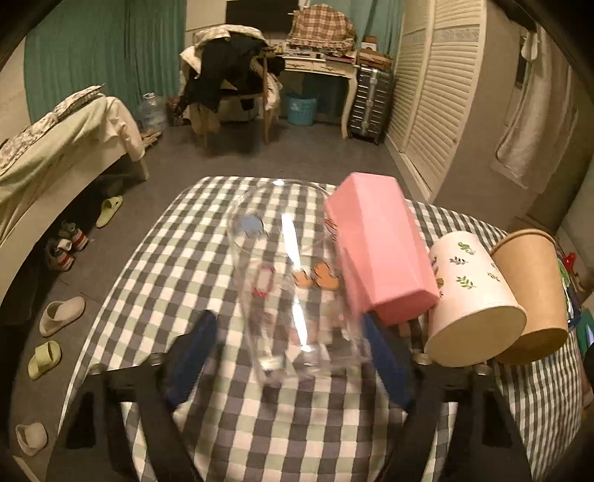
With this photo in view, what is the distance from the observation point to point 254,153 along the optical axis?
1.44m

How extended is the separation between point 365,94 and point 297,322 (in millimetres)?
2002

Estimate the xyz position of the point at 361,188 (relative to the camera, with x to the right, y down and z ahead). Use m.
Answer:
(0.049, -0.045, 0.146)

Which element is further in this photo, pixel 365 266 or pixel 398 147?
pixel 398 147

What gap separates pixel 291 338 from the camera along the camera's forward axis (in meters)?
0.12

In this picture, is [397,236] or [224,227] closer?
[397,236]

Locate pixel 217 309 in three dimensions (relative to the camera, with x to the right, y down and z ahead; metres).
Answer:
(-0.047, 0.037, 0.143)

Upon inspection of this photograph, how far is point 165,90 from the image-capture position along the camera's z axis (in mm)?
2003

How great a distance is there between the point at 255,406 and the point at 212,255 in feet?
0.38

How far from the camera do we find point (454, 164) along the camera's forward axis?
0.75m

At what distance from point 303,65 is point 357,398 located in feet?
6.66

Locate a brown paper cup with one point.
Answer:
(534,293)

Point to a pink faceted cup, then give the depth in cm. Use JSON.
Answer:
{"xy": [374, 248], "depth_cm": 12.2}

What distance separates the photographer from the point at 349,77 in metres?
1.38

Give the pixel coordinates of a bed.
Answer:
[56, 147]

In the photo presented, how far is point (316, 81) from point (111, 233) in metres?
2.10

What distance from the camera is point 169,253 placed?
6.74 inches

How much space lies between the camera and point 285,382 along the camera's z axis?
114 mm

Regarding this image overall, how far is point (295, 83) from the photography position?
5.867 ft

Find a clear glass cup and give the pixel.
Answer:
(293, 281)

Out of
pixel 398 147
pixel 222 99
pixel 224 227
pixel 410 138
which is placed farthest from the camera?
pixel 398 147

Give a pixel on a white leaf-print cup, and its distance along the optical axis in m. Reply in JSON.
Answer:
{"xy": [472, 299], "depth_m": 0.089}
